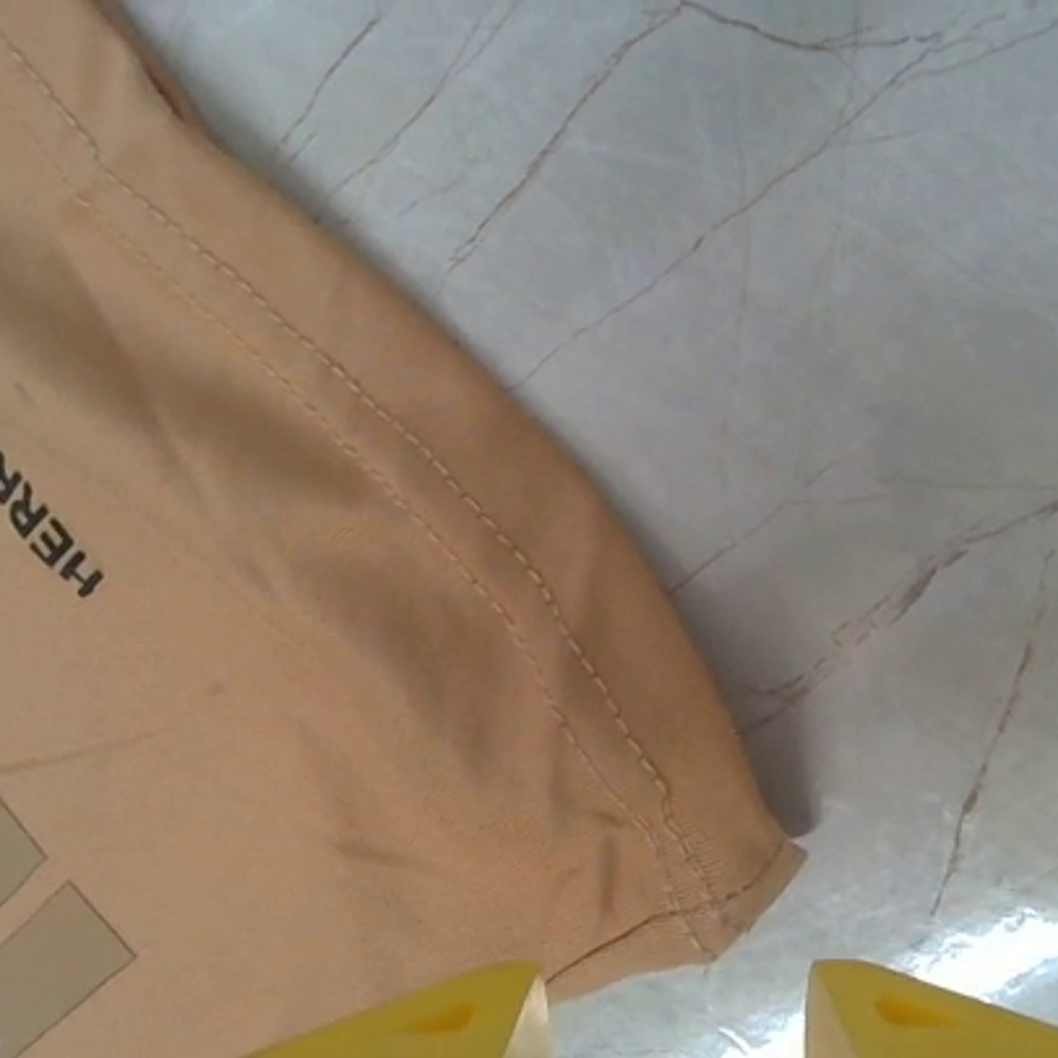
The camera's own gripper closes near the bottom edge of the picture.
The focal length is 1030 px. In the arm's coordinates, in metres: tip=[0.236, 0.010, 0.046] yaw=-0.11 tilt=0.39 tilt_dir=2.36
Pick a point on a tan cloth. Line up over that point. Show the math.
Tan cloth: pixel (272, 702)
Going straight down, the gripper lands at: (759, 855)
Error right in the picture ≈ -0.072 m
Error up in the picture ≈ 0.013 m
Picture right, in the arm's axes = (cos(yaw), sin(yaw)) = (cos(-0.11), sin(-0.11)) = (0.994, -0.110)
Picture up, in the arm's axes = (-sin(yaw), cos(yaw)) = (0.110, 0.994)
Move = error right * picture right + error up * picture up = -0.072 * (0.994, -0.110) + 0.013 * (0.110, 0.994) = (-0.070, 0.021) m
Target = tip + move = (0.236, 0.010) + (-0.070, 0.021) = (0.166, 0.031) m
Length of the move = sqrt((-0.070)^2 + 0.021^2) = 0.073 m
Lined up before the move (within 0.02 m)? 0.073 >= 0.02, so no
